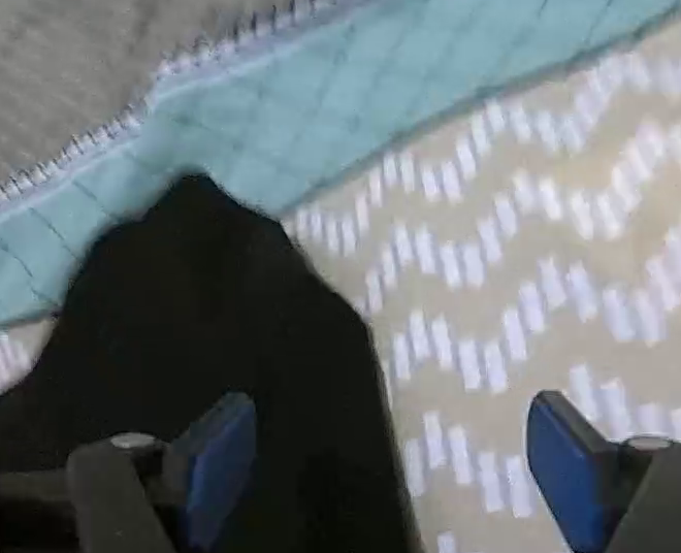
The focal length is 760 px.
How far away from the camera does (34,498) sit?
8.5cm

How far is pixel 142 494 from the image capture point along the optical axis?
0.276 feet

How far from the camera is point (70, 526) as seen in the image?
8.5 cm

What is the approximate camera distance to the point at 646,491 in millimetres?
80

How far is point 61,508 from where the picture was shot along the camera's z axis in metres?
0.085
